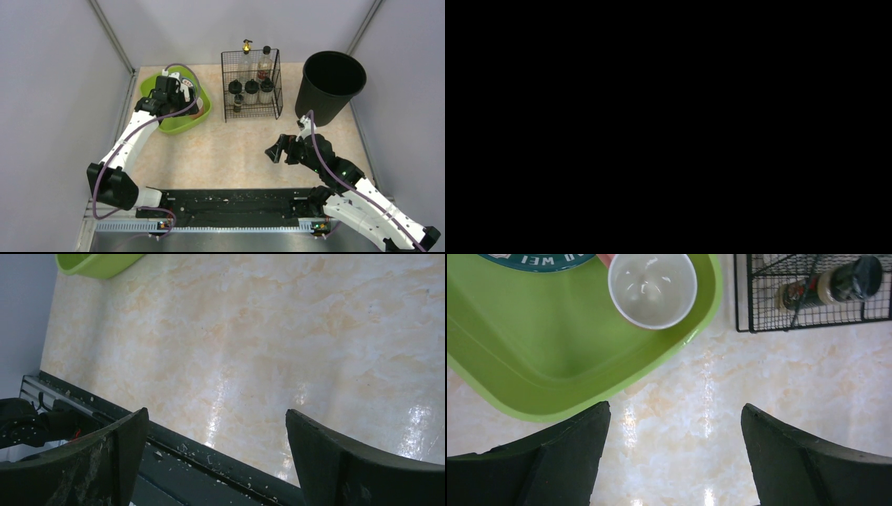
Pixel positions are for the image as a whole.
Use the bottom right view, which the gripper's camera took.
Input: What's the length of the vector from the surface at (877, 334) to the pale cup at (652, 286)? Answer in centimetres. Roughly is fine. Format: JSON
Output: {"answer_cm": 42}
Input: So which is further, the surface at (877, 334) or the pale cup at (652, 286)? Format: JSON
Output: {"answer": "surface at (877, 334)"}
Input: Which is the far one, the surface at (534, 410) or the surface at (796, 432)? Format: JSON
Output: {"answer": "surface at (534, 410)"}
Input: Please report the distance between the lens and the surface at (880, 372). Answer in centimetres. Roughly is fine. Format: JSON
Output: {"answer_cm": 43}
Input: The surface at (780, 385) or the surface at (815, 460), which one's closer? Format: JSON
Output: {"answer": "surface at (815, 460)"}
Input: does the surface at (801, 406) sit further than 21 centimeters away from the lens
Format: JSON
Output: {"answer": true}
